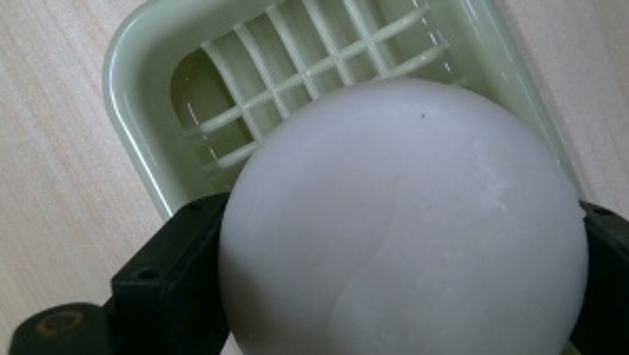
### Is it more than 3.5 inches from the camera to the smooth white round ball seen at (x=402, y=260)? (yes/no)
No

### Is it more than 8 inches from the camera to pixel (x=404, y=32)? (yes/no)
No

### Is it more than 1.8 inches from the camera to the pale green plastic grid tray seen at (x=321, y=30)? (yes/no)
Yes

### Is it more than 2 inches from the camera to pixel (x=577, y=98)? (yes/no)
Yes

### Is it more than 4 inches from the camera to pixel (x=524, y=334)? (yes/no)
No

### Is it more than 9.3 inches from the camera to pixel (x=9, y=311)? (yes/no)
No

